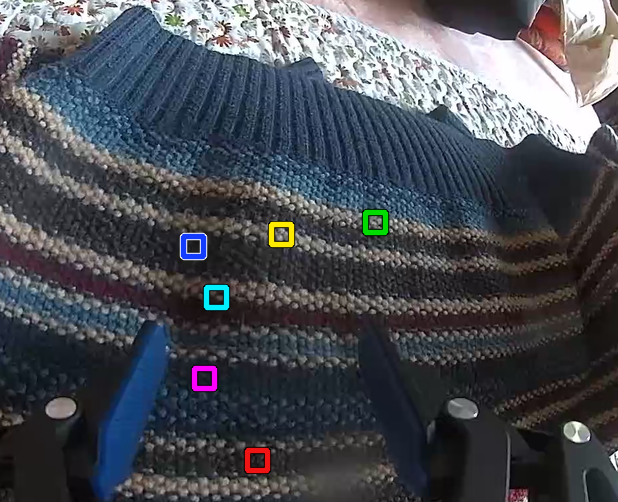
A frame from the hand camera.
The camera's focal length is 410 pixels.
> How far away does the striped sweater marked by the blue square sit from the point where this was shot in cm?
about 15.3 centimetres
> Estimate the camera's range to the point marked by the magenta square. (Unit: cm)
about 13.7 centimetres
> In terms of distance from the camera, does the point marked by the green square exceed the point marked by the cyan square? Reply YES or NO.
YES
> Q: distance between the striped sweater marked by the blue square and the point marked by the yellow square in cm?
about 3.6 centimetres
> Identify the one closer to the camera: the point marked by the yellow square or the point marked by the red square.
the point marked by the red square
